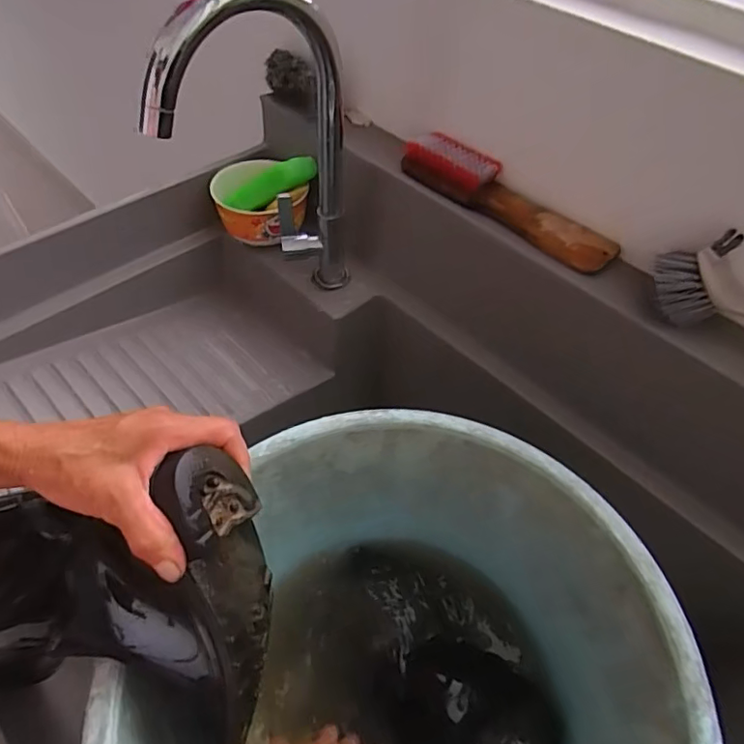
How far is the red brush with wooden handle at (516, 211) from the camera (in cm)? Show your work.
Endpoints: (406, 143), (614, 260)
True size ≈ 21.8 cm
Size in pixels = √((614 - 406)² + (260 - 143)²) = 239 px
Focal length ≈ 540 px
Depth = focal length × true size / size in pixels = 540 × 21.8 / 239 = 49.3 cm
